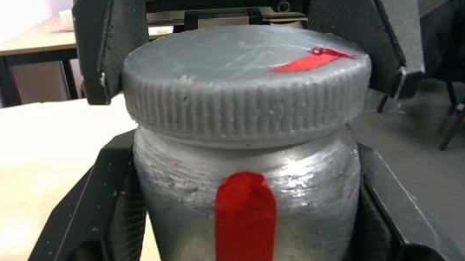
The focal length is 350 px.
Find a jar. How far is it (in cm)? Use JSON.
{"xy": [245, 246], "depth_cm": 6.0}
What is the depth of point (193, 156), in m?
0.060
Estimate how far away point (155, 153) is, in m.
0.065
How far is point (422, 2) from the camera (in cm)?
26.0
